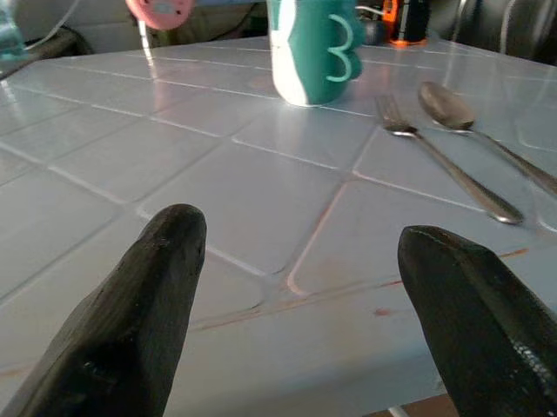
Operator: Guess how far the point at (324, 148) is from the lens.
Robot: 269 mm
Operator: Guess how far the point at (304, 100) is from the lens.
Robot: 343 mm
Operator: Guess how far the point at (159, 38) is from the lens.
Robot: 717 mm
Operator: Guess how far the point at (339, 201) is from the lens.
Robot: 209 mm
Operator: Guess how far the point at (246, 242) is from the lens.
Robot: 179 mm
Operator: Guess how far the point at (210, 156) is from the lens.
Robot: 264 mm
